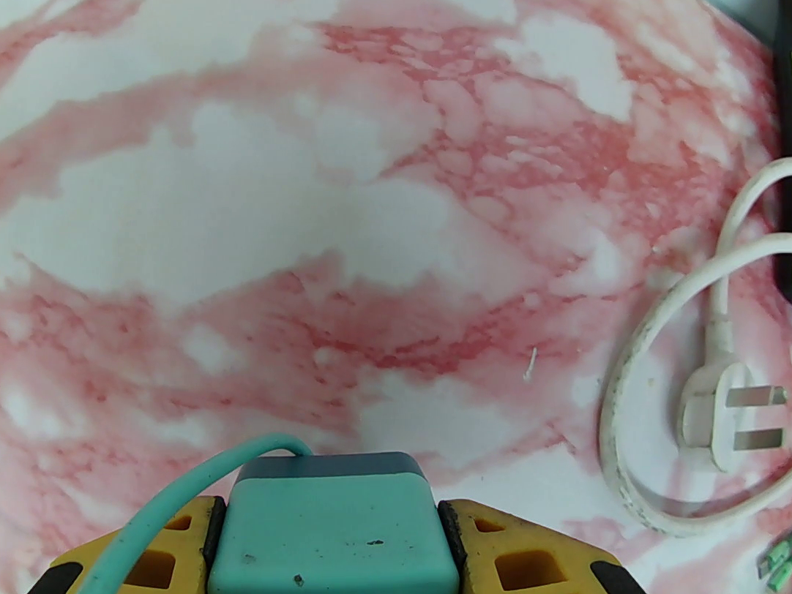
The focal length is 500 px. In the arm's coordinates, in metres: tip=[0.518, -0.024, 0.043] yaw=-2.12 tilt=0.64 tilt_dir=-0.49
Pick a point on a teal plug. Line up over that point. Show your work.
Teal plug: pixel (328, 542)
Going straight down, the gripper lands at: (306, 508)
Offset right in the image ≈ 0.004 m
Offset up in the image ≈ 0.000 m
Image right, in the arm's axes = (cos(yaw), sin(yaw)) = (cos(-2.12), sin(-2.12)) = (-0.522, -0.853)
Image up, in the arm's axes = (-sin(yaw), cos(yaw)) = (0.853, -0.522)
Move = offset right × image right + offset up × image up = 0.004 × (-0.522, -0.853) + 0.000 × (0.853, -0.522) = (-0.002, -0.003) m
New position = tip + move = (0.518, -0.024) + (-0.002, -0.003) = (0.516, -0.027) m
Distance to move = √((-0.002)² + (-0.003)²) = 0.004 m
Lined up to begin with (within 0.02 m)? 0.004 < 0.02, so yes
